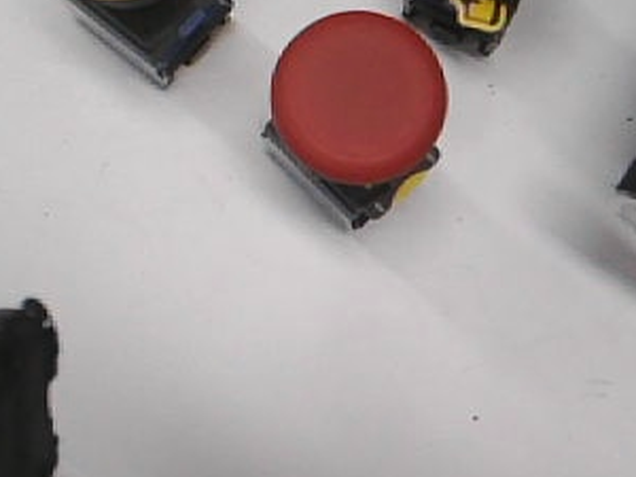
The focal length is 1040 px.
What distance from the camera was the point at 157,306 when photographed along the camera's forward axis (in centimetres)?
28.8

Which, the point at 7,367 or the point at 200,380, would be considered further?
the point at 200,380

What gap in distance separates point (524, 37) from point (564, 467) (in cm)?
12.2

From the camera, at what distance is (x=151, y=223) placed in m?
0.29

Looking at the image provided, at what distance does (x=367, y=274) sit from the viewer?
29.0 centimetres

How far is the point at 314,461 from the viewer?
284 millimetres

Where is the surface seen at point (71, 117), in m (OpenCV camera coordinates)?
(-0.068, -0.034, 0.294)

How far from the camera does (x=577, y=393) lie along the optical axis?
0.29 meters

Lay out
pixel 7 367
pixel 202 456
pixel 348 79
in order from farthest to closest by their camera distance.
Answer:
pixel 202 456
pixel 348 79
pixel 7 367

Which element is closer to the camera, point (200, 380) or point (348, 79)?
point (348, 79)

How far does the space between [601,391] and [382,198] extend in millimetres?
89

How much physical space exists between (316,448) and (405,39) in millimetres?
118

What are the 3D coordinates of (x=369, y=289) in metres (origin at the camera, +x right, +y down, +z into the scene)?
(0.014, 0.014, 0.290)

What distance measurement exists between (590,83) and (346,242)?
3.38 inches

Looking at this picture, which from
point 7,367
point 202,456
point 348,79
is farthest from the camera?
point 202,456

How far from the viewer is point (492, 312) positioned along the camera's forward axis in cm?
29.0

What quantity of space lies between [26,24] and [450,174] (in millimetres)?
126

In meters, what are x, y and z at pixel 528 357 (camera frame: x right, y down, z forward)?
(0.059, 0.033, 0.289)

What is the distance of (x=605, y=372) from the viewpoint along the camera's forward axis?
28.9 cm

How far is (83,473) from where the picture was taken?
11.13 inches

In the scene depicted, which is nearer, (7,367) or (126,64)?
(7,367)

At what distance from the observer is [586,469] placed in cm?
28.6

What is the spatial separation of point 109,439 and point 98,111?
0.289 ft
